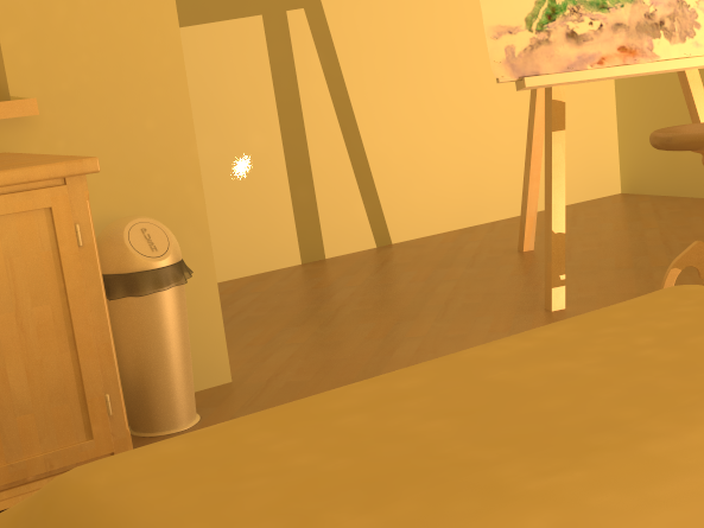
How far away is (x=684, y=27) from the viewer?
11.3ft

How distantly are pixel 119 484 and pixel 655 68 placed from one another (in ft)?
8.89

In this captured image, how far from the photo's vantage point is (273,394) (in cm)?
283

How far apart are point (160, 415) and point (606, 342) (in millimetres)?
1441

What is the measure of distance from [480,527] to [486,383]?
415mm

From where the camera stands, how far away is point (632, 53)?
3.39 m

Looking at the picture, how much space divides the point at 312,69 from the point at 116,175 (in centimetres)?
200

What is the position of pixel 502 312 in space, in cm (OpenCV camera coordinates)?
(49, 16, 341)

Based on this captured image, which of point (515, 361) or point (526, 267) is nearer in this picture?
point (515, 361)

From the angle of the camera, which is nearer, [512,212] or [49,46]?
[49,46]

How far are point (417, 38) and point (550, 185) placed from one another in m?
1.74

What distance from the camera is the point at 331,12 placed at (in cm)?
464

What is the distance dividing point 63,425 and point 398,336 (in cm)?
141

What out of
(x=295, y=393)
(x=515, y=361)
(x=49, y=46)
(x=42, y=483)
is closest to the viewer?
(x=515, y=361)

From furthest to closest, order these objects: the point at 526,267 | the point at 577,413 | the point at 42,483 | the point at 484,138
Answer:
the point at 484,138 > the point at 526,267 > the point at 42,483 > the point at 577,413

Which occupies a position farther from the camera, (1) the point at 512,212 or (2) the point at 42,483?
(1) the point at 512,212

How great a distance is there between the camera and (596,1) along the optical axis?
337 centimetres

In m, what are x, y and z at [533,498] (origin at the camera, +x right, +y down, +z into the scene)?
(0.17, 0.22, 0.97)

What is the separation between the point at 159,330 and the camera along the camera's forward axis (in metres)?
2.56

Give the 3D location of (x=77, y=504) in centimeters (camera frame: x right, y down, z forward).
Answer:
(-29, 26, 113)

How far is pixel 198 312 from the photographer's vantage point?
292 centimetres

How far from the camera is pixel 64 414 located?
2050 millimetres

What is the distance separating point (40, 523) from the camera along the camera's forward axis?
3.79ft
